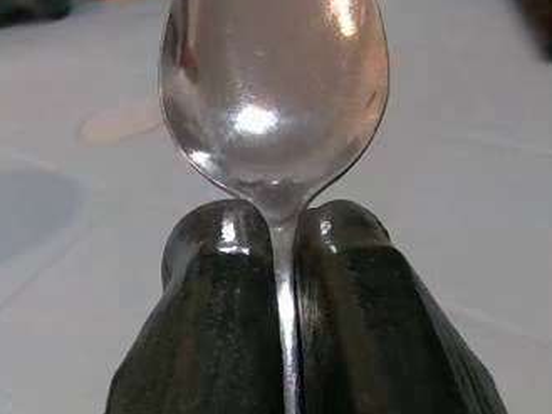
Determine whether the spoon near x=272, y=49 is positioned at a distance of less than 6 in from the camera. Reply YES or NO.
YES.
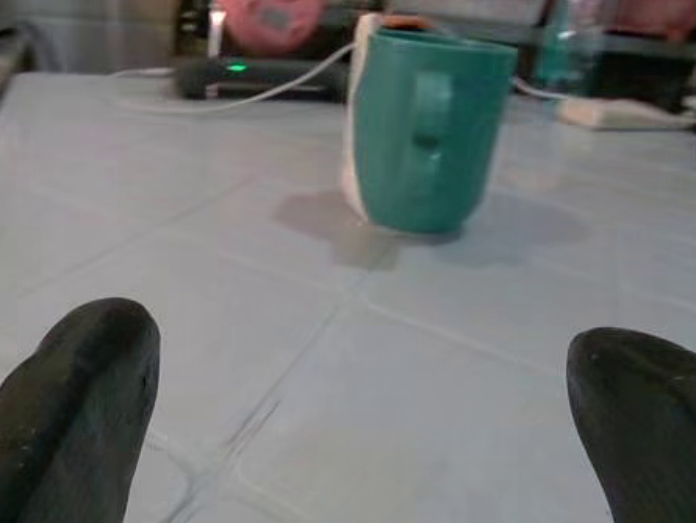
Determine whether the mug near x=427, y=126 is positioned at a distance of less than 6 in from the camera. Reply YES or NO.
NO.
